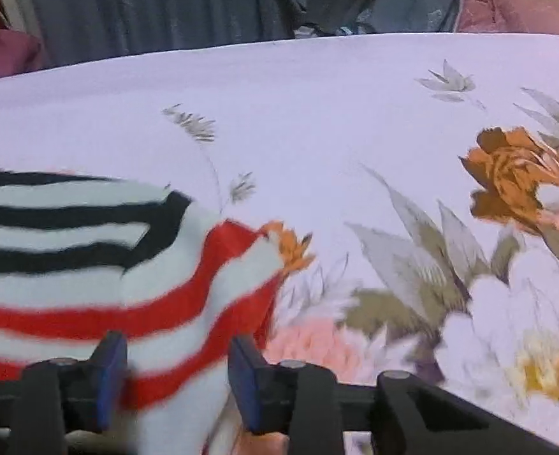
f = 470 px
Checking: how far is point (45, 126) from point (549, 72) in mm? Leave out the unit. 496
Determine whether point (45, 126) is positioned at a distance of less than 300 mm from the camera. No
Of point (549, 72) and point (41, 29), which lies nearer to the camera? point (549, 72)
